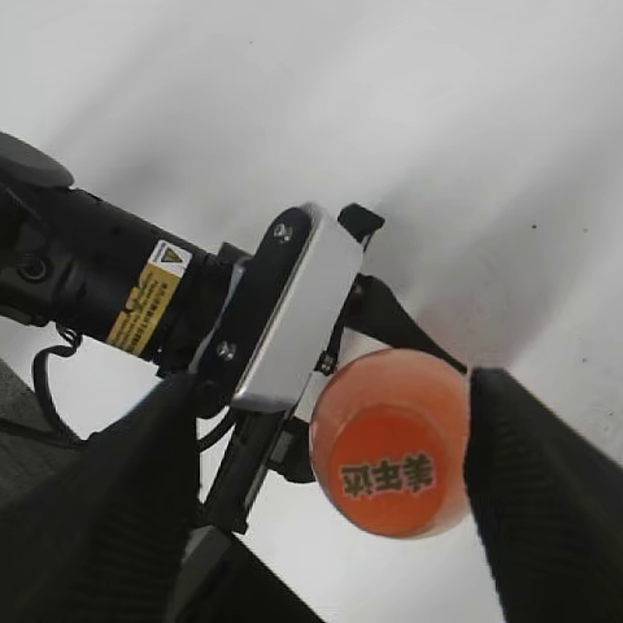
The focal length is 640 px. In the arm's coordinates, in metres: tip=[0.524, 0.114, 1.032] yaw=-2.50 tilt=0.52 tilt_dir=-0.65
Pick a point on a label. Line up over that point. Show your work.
Label: pixel (148, 301)
Going straight down, the gripper lands at: (357, 398)
Gap right in the image ~ -0.093 m
Gap up in the image ~ 0.031 m
Image right, in the arm's axes = (cos(yaw), sin(yaw)) = (cos(-2.50), sin(-2.50)) = (-0.801, -0.598)
Image up, in the arm's axes = (-sin(yaw), cos(yaw)) = (0.598, -0.801)
Move = gap right * image right + gap up * image up = -0.093 * (-0.801, -0.598) + 0.031 * (0.598, -0.801) = (0.093, 0.031) m
Target = tip + move = (0.524, 0.114) + (0.093, 0.031) = (0.617, 0.145) m
Distance to move = sqrt(0.093**2 + 0.031**2) = 0.098 m
Lined up before the move (within 0.02 m)? 0.098 >= 0.02, so no
